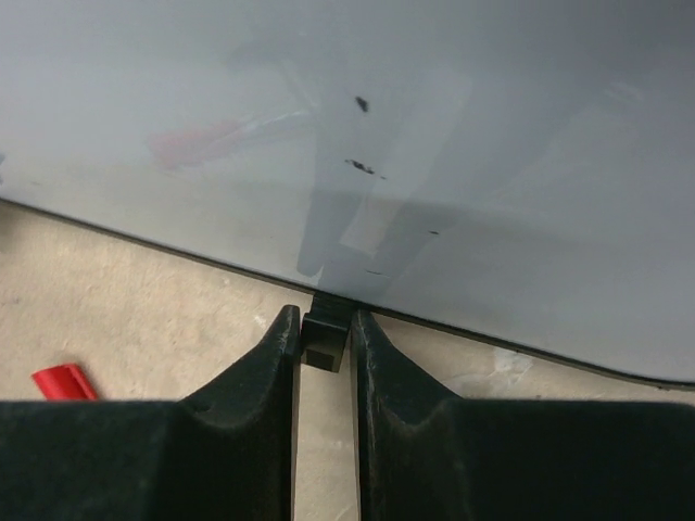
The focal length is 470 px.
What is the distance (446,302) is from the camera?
0.133 meters

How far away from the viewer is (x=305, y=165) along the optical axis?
0.094 metres

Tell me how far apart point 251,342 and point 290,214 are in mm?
68

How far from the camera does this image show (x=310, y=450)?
0.163 m

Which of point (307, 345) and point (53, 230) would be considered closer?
point (307, 345)

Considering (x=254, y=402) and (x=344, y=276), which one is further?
(x=344, y=276)

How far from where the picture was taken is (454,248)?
0.108 meters

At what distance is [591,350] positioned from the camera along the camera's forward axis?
134 mm

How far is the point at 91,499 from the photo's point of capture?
0.102ft

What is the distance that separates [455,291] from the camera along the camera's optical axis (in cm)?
12.6

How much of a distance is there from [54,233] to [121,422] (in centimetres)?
17.2

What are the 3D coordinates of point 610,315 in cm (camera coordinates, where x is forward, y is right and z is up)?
(11.4, 6.3, -1.3)

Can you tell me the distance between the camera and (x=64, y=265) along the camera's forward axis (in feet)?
0.573

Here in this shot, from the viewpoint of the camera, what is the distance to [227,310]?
16.6 cm

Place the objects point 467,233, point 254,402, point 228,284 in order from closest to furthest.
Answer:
point 254,402 < point 467,233 < point 228,284

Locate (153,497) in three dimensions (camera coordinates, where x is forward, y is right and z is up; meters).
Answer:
(0.032, -0.013, -0.016)

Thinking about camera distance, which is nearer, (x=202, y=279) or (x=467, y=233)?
(x=467, y=233)

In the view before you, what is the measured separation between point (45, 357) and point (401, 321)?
0.138 metres

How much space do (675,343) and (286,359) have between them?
96 mm

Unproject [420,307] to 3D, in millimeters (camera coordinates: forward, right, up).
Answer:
(140, 21, -14)

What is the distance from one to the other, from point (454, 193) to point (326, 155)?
25 mm

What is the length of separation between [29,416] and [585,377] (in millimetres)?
154

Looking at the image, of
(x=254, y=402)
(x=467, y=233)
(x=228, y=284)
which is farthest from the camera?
(x=228, y=284)
